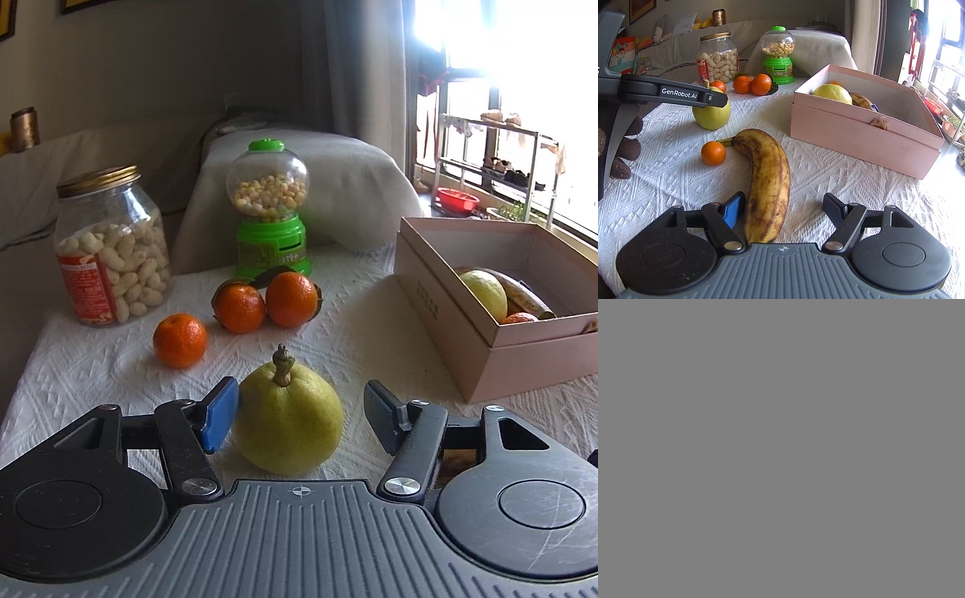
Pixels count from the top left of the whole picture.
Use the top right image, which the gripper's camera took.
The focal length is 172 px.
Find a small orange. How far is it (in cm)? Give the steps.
Position in the image: (713, 153)
Edges: (713, 141), (713, 166)
Span in pixels = 166 - 141 = 25 px
Real span: about 2.8 cm
Distance = focal length * real span / span in pixels = 172 * 2.8 / 25 = 19.3 cm
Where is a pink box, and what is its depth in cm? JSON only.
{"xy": [861, 138], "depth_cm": 18.3}
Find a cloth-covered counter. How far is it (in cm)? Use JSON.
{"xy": [827, 179], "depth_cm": 17.9}
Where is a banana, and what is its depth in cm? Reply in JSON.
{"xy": [767, 184], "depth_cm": 13.7}
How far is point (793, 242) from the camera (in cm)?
12.8
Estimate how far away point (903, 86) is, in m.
0.264
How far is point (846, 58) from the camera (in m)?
0.339
